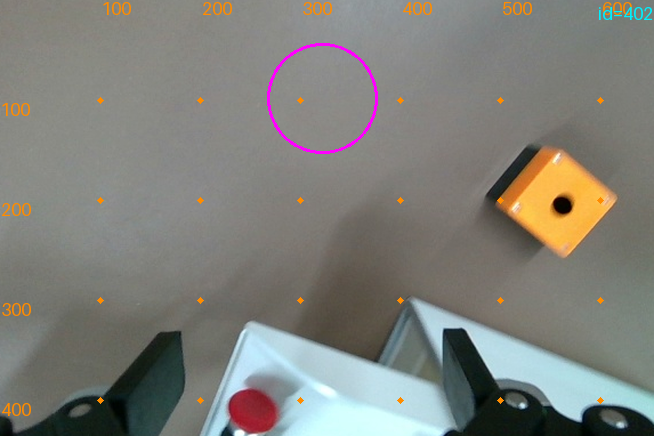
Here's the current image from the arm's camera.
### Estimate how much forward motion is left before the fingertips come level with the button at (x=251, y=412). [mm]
142 mm

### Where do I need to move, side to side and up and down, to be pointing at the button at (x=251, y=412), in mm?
Left by 53 mm; down by 129 mm

